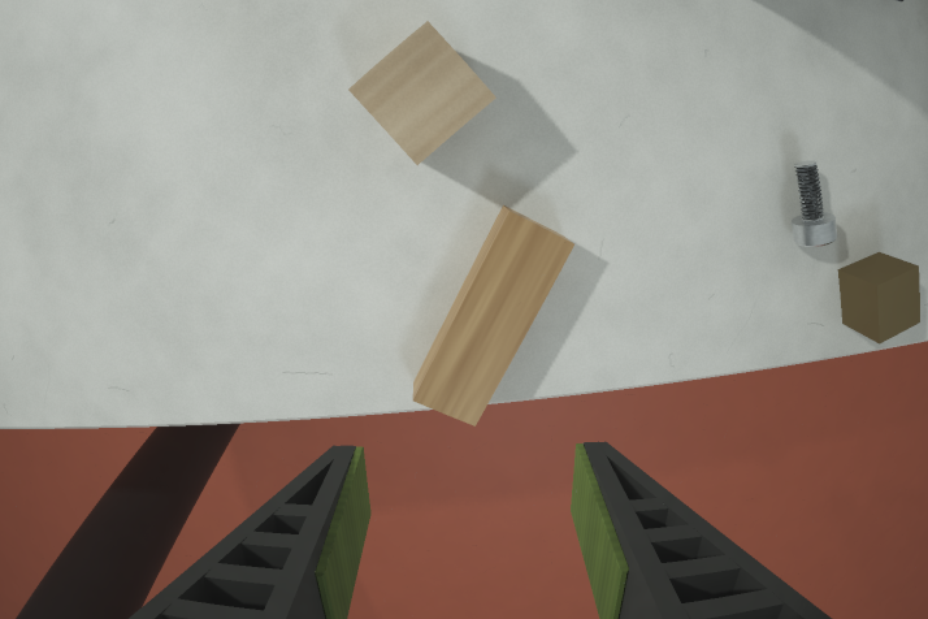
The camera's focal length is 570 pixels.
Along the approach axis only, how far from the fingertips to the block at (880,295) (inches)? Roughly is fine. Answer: In the pointing direction, the distance still to close between the jaws and the block at (880,295) is 4 in.
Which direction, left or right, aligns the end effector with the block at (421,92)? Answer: Relative to the end effector, the block at (421,92) falls on the left.
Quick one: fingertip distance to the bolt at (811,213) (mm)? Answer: The separation between the fingertips and the bolt at (811,213) measures 175 mm.
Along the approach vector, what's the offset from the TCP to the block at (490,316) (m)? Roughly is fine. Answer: The along-axis distance from the fingertips to the block at (490,316) works out to 0.09 m.
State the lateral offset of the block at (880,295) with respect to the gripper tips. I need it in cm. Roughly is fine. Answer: Lining my fingers up with the block at (880,295) takes a sideways move of 17 cm right.
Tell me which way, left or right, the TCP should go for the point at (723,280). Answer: Compared with the jaws, the point at (723,280) is off to the right.
